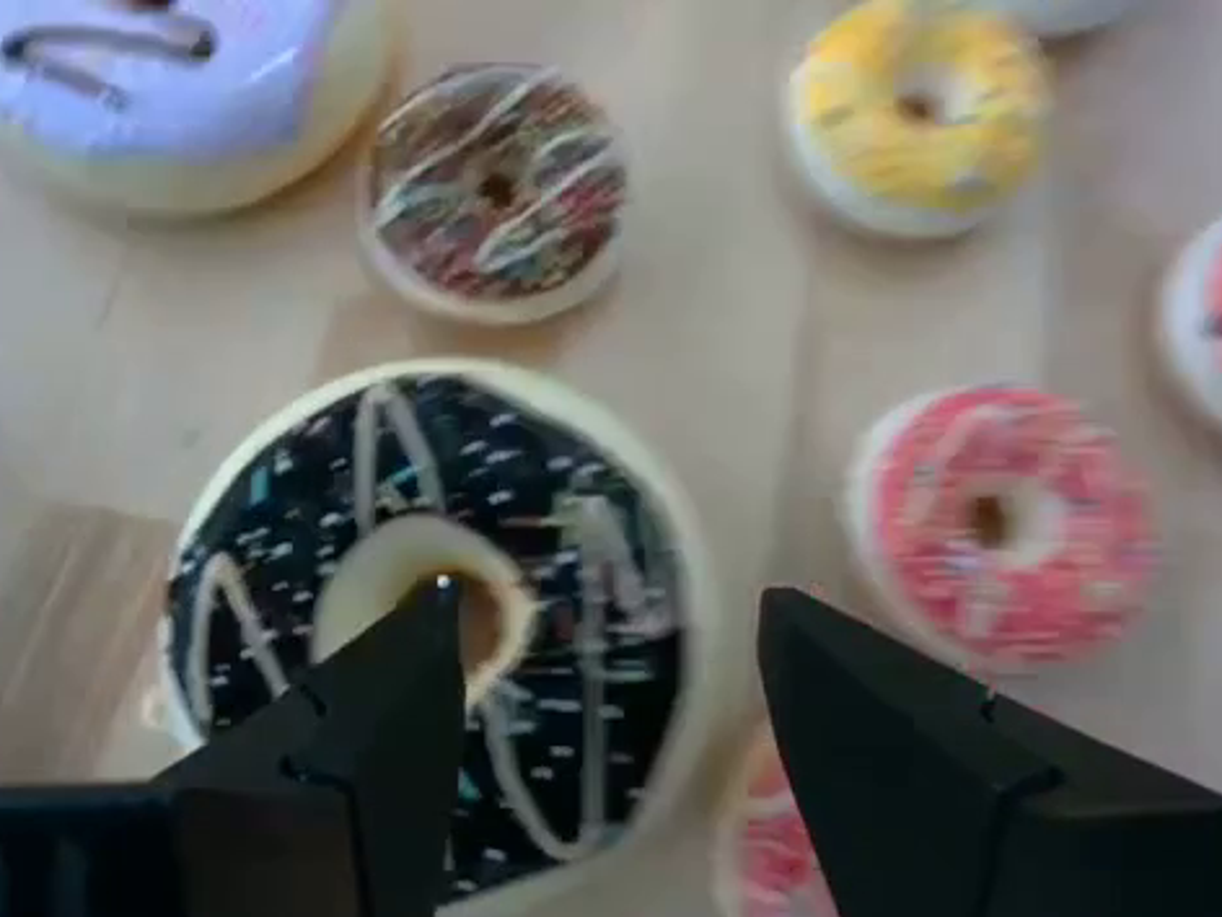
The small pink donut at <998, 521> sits 14 cm from the camera.
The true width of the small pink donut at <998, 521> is 5 cm.
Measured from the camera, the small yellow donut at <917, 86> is 16 cm away.
